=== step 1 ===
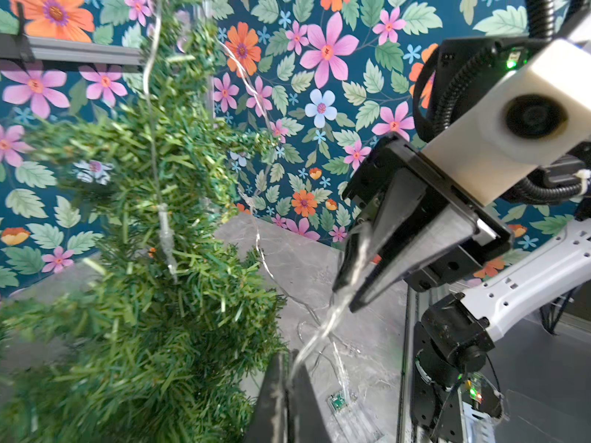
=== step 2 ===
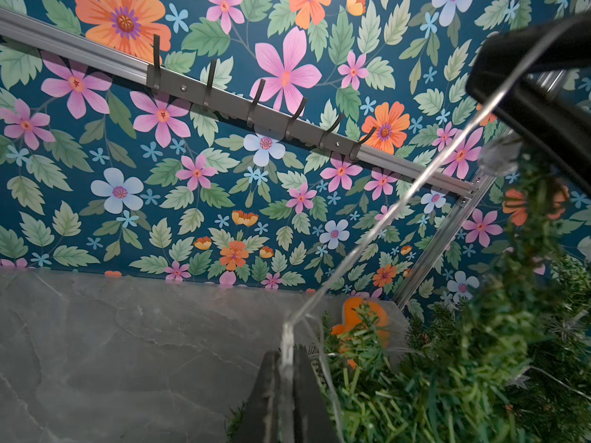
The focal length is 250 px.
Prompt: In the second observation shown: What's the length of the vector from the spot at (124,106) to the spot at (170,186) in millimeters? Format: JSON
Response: {"result_mm": 147}

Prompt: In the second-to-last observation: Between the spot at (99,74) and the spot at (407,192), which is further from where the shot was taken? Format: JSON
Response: {"result": "spot at (99,74)"}

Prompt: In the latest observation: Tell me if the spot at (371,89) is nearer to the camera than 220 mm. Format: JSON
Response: {"result": false}

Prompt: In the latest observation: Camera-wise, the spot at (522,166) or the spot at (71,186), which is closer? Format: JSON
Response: {"result": "spot at (522,166)"}

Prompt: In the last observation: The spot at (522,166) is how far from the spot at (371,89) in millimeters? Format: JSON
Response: {"result_mm": 461}

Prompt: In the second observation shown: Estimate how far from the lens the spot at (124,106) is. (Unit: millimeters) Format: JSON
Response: {"result_mm": 417}

